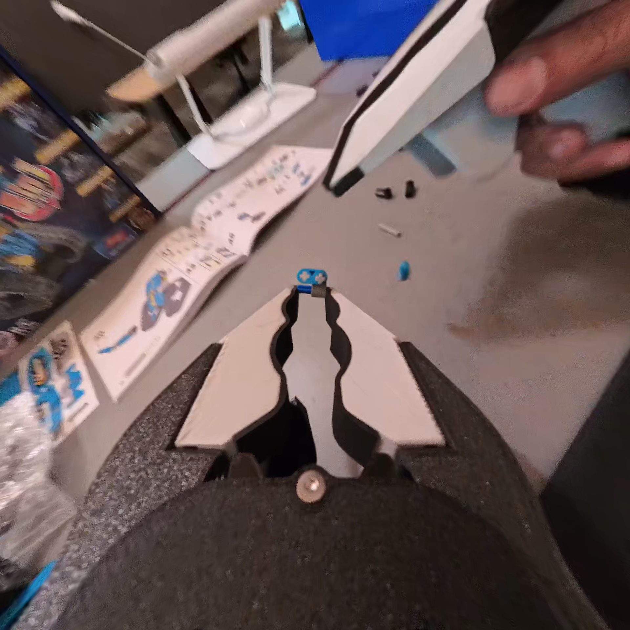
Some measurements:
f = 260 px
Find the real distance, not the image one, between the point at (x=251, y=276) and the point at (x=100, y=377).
Looks like 18.4 cm.
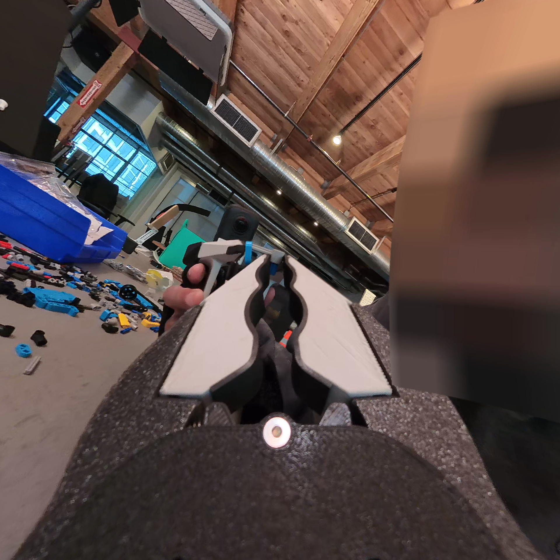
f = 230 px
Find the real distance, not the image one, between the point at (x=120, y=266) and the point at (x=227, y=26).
Looks like 67.7 cm.
